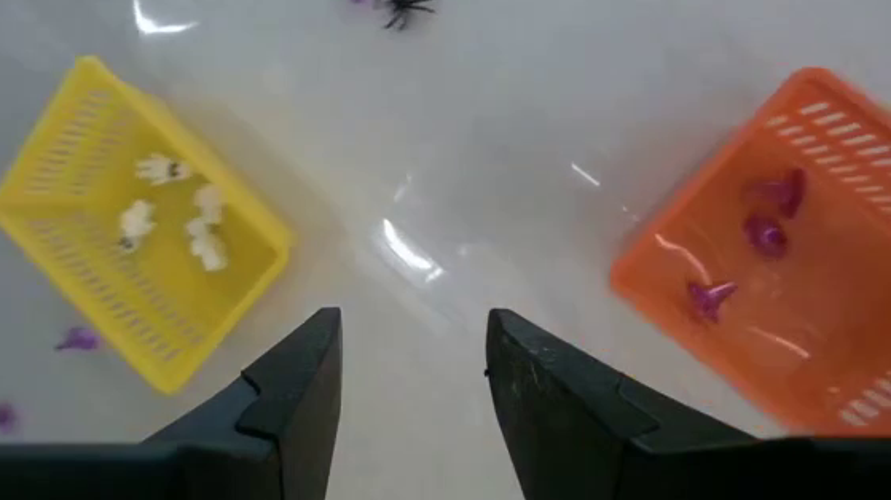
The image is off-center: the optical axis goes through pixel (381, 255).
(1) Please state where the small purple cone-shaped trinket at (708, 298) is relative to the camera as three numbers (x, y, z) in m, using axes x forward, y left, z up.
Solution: (0.257, -0.165, -0.024)
